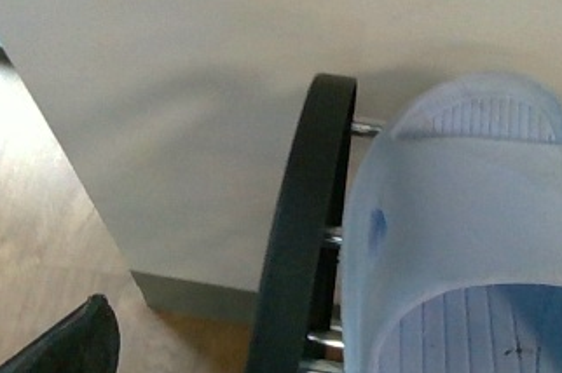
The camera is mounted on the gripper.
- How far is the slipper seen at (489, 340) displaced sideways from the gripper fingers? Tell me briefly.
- 5.1cm to the right, roughly.
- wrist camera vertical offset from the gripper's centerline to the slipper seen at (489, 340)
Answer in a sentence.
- The slipper seen at (489, 340) is 11.5cm down.
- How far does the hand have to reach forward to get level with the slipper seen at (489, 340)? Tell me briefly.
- Roughly 11.7cm ahead of the tips.
